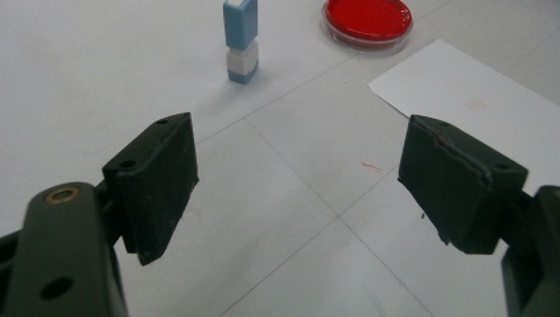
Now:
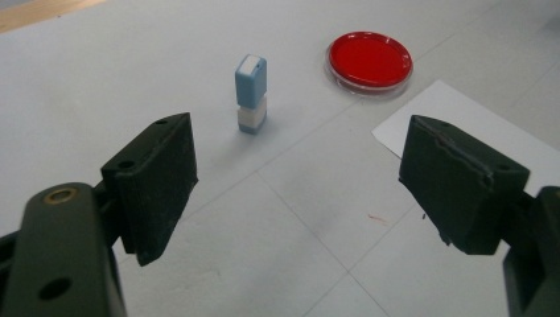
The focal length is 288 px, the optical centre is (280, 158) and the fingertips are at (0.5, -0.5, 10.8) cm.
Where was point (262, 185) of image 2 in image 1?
[250, 131]
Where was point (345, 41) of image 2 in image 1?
out of view
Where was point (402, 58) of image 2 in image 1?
[401, 13]
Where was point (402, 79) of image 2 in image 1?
[401, 34]
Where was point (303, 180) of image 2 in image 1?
[293, 127]
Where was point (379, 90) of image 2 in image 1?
[377, 44]
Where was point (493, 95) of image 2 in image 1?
[496, 55]
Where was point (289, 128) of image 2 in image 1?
[282, 79]
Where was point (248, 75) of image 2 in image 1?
[237, 7]
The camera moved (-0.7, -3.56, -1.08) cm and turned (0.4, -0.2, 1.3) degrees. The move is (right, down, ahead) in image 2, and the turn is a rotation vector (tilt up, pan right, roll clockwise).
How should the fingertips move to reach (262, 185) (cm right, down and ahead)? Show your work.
Same point in image 1: (250, 131)
Lens distortion: small
Corrected for the turn = (250, 131) rotated by (-0.4, 0.2, -1.3) degrees = (250, 134)
Disparity in y = 134 − 185 = -51 px
Pixels from centre = 134 − 158 = -24 px
Depth = (focal length × move down − pixels from centre × move ahead) ÷ disparity = (288 × (-3.56) − (-24) × (-1.08)) ÷ (-51) = (-1025.28 − 25.92) ÷ (-51) = -1051.2 ÷ (-51) = 20.6 cm
Right of the camera = (x − centre x) × depth ÷ focal length = (262 − 280) × 20.6 ÷ 288 = -1.3 cm
Down from the camera = (y − centre y) × depth ÷ focal length = (185 − 158) × 20.6 ÷ 288 = 1.9 cm
Offset = (right, down, depth) − fingertips = (-1.3, 1.9, 20.6) − (0.5, -0.5, 10.8) = (-1.8, 2.4, 9.8) cm
Would closing now pinch that exact spot? no
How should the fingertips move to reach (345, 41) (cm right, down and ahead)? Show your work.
Same point in image 1: out of view, so can't triangulate
Depth ≈ 27.2 cm
Right of the camera = (x − centre x) × depth ÷ focal length = (345 − 280) × 27.2 ÷ 288 = 6.1 cm
Down from the camera = (y − centre y) × depth ÷ focal length = (41 − 158) × 27.2 ÷ 288 = -11.1 cm
Offset = (right, down, depth) − fingertips = (6.1, -11.1, 27.2) − (0.5, -0.5, 10.8) = (5.6, -10.6, 16.4) cm
Would closing now pinch that exact spot? no
